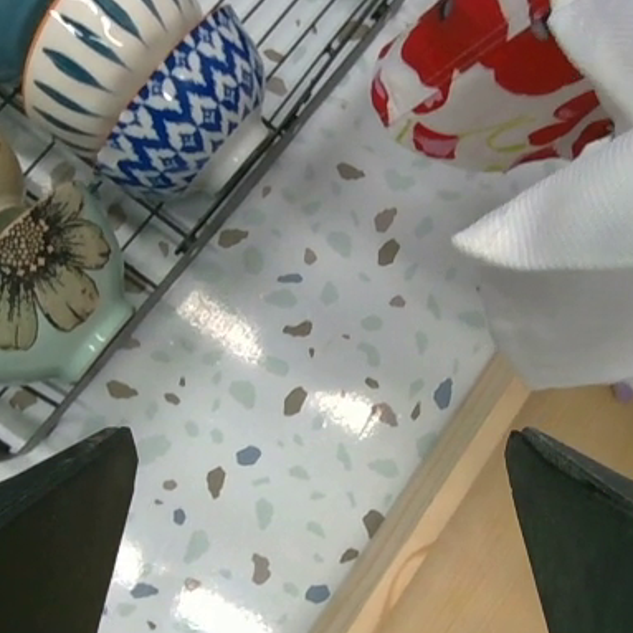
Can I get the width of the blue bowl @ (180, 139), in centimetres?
6.5
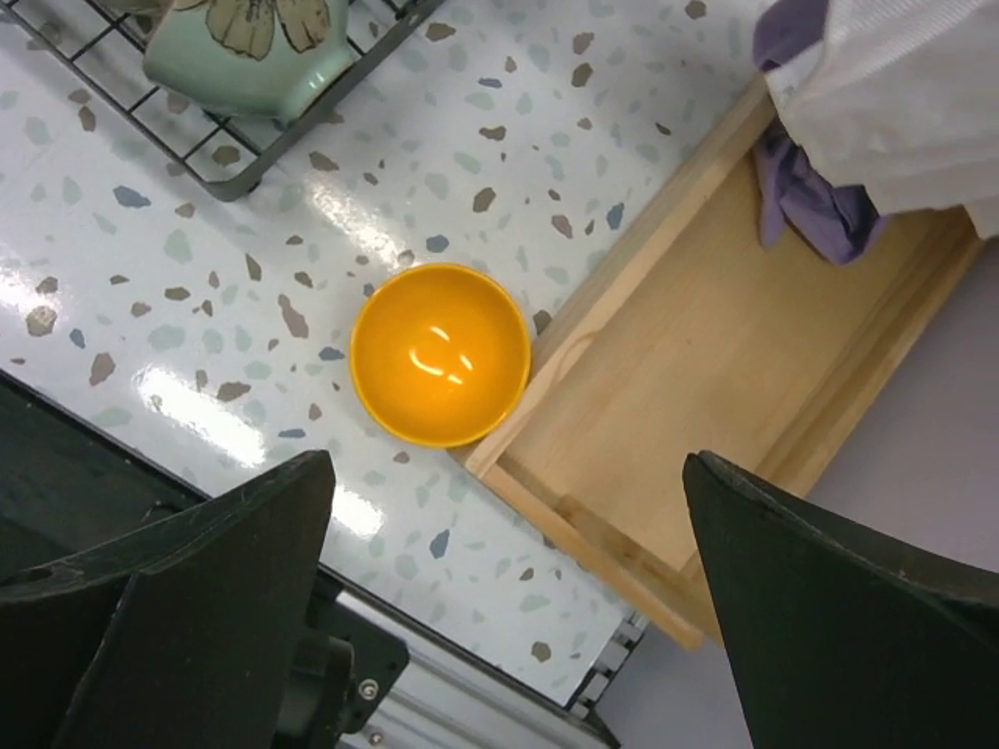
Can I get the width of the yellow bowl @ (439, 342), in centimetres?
11.1
